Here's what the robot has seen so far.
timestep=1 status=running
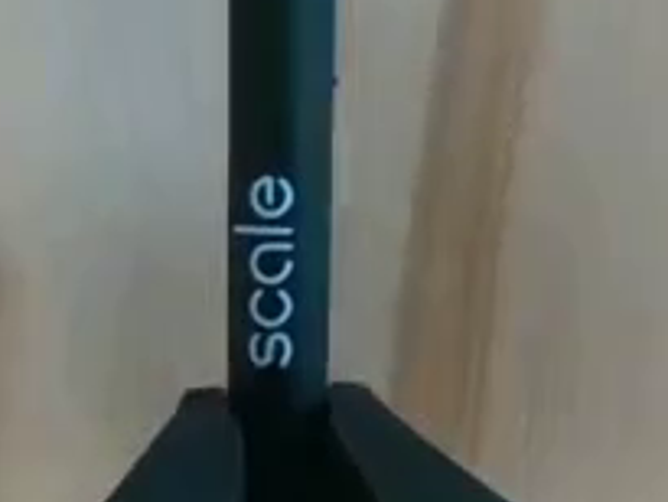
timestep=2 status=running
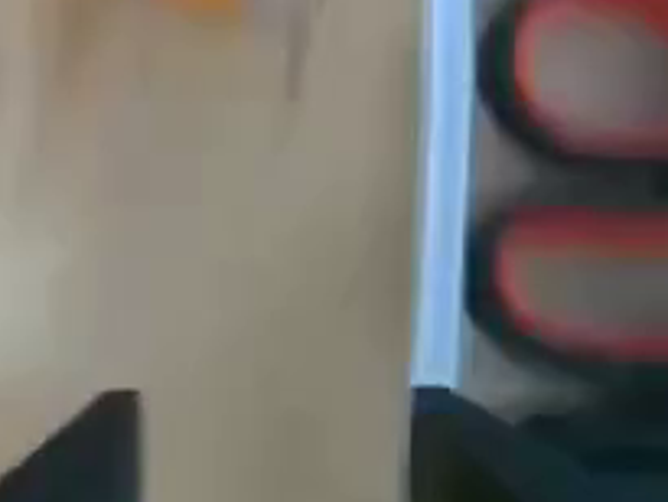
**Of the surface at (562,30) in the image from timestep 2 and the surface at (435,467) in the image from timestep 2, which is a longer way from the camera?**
the surface at (562,30) in the image from timestep 2

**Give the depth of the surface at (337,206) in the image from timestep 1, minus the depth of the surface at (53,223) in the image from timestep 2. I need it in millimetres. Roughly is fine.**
-69 mm

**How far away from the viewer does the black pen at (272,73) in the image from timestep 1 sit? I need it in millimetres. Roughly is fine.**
92 mm

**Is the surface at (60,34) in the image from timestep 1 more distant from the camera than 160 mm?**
no

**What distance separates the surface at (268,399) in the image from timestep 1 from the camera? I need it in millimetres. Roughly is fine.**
95 mm

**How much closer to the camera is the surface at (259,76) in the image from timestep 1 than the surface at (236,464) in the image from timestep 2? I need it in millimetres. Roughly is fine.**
96 mm

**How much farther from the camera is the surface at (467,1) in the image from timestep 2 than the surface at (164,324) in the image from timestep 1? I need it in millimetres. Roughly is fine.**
75 mm

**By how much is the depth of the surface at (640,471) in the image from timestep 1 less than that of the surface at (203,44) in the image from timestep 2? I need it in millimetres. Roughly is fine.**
71 mm

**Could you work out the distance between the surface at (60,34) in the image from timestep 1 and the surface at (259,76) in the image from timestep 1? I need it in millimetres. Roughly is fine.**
36 mm

